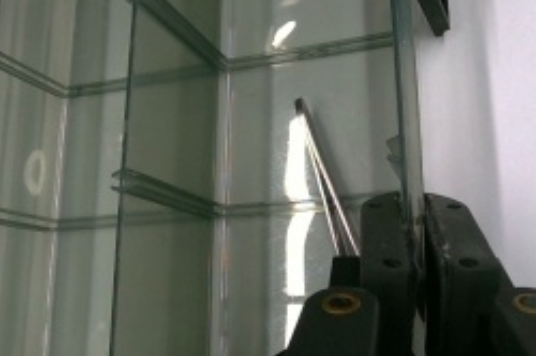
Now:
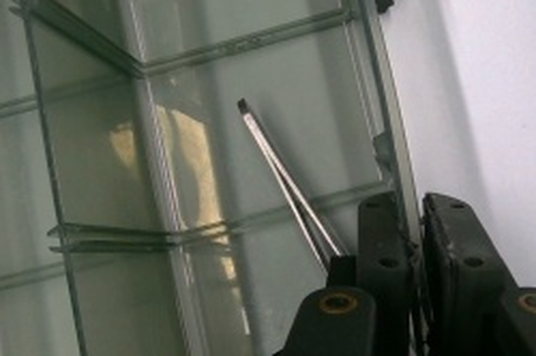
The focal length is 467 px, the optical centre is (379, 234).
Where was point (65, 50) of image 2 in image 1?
[164, 35]
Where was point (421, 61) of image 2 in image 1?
[465, 86]
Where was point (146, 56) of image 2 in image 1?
[232, 54]
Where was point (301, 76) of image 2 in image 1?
[356, 86]
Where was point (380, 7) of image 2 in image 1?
[436, 31]
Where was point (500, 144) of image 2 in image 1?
[526, 173]
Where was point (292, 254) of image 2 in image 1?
[316, 242]
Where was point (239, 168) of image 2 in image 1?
[286, 158]
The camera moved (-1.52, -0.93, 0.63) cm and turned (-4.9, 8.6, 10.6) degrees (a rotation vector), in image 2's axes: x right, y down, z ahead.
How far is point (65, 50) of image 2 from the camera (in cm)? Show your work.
Same point in image 1: (164, 35)
Lens distortion: small
Corrected for the turn = (164, 35) rotated by (4.9, -8.6, -10.6) degrees = (18, 21)
Disparity in x = 18 - 65 = -47 px
Pixels from centre = 18 - 379 = -361 px
Depth = (focal length · move right - pixels from centre · move ahead) / disparity = (467 · (-1.52) - (-361) · 0.63) / (-47) = (-709.84 - (-227.43)) / (-47) = -482.41 / (-47) = 10.3 cm
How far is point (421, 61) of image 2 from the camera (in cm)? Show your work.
Same point in image 1: (465, 86)
Lens distortion: small
Corrected for the turn = (465, 86) rotated by (4.9, -8.6, -10.6) degrees = (363, 36)
Disparity in x = 363 - 421 = -58 px
Pixels from centre = 363 - 379 = -16 px
Depth = (focal length · move right - pixels from centre · move ahead) / disparity = (467 · (-1.52) - (-16) · 0.63) / (-58) = (-709.84 - (-10.08)) / (-58) = -699.76 / (-58) = 12.1 cm
